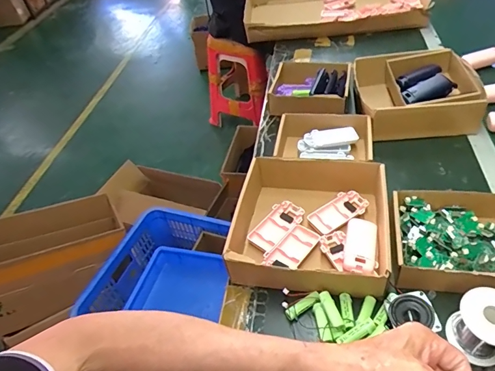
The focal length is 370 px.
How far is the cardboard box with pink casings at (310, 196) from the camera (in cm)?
55.2
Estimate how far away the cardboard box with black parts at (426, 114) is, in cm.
75.3
